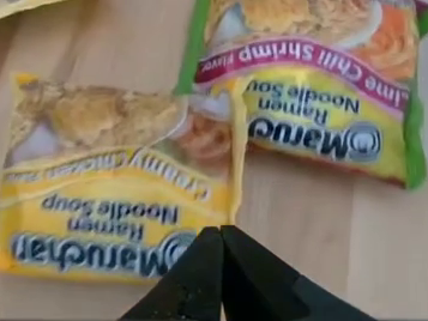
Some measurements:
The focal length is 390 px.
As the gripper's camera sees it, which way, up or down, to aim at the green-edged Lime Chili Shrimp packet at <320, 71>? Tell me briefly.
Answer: Nudge it up.
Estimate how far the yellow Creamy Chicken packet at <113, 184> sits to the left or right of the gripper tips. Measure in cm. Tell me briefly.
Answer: Maybe 4.2 cm to the left.
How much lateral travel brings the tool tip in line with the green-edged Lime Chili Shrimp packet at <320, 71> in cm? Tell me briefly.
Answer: Probably 6.6 cm to the right.
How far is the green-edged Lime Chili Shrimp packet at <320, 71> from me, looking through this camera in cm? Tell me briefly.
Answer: The camera is 21.0 cm from the green-edged Lime Chili Shrimp packet at <320, 71>.
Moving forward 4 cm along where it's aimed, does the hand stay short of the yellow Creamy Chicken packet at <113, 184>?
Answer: Yes.
